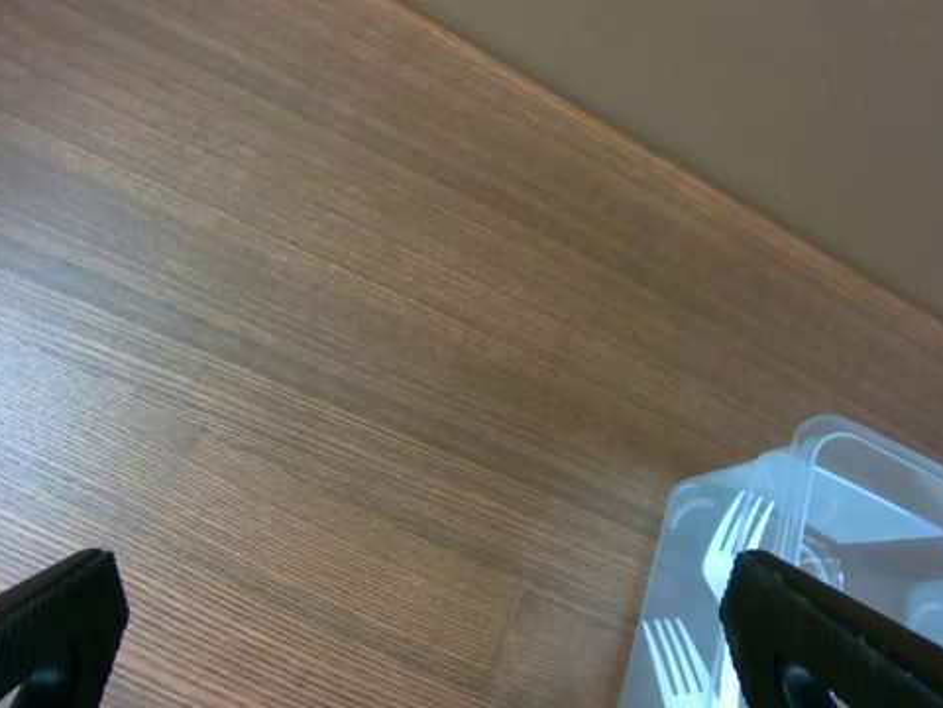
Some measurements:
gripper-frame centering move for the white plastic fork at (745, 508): Right by 5.2 inches, down by 4.0 inches.
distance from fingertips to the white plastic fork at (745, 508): 8.5 inches.
